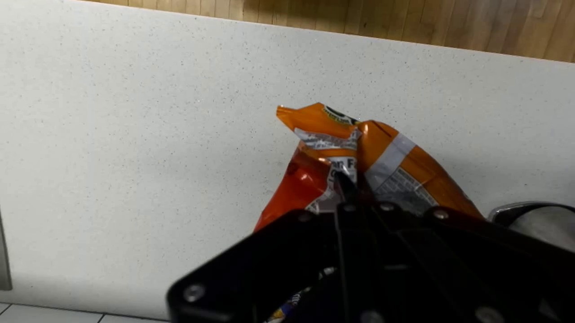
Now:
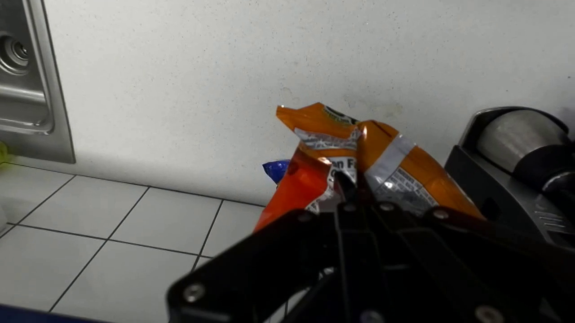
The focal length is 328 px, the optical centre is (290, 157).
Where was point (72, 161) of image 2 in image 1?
[8, 287]
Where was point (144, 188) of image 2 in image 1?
[98, 317]
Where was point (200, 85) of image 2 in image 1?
[167, 192]
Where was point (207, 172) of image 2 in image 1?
hidden
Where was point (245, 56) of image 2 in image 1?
[220, 158]
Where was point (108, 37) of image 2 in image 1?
[57, 143]
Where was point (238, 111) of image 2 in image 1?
[214, 220]
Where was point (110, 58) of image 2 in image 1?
[59, 166]
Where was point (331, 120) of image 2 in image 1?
moved
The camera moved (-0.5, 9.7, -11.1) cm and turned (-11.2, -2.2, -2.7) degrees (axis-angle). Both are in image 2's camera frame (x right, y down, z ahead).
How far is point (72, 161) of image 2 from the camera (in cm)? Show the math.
Match in image 1: (8, 287)
Lens distortion: small
Without the rotation = (8, 287) rotated by (11.2, 2.2, 2.7) degrees = (39, 203)
Shift in y = 203 - 161 = 42 px
Pixels from centre = 203 - 157 = 46 px
Depth = (focal length · move down - pixels from centre · move ahead) / shift = (328 · 9.7 - 46 · (-11.1)) / 42 = (3181.6 - (-510.6)) / 42 = 3692.2 / 42 = 87.9 cm
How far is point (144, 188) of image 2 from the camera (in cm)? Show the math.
Match in image 1: (98, 317)
Lens distortion: small
Without the rotation = (98, 317) rotated by (11.2, 2.2, 2.7) degrees = (121, 233)
Shift in y = 233 - 188 = 45 px
Pixels from centre = 233 - 157 = 76 px
Depth = (focal length · move down - pixels from centre · move ahead) / shift = (328 · 9.7 - 76 · (-11.1)) / 45 = (3181.6 - (-843.6)) / 45 = 4025.2 / 45 = 89.4 cm
